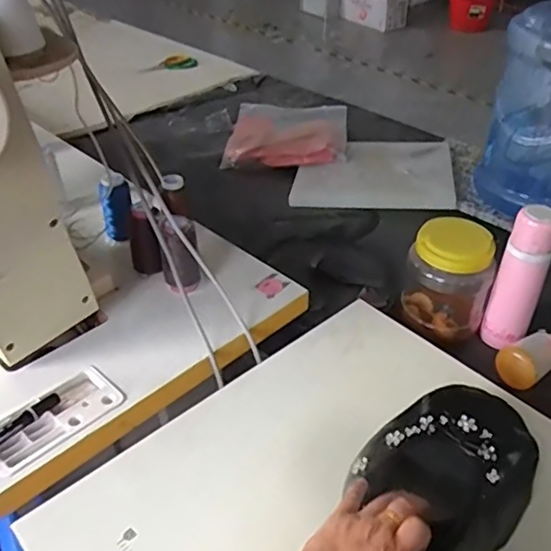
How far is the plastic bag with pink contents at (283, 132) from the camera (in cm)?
148.6
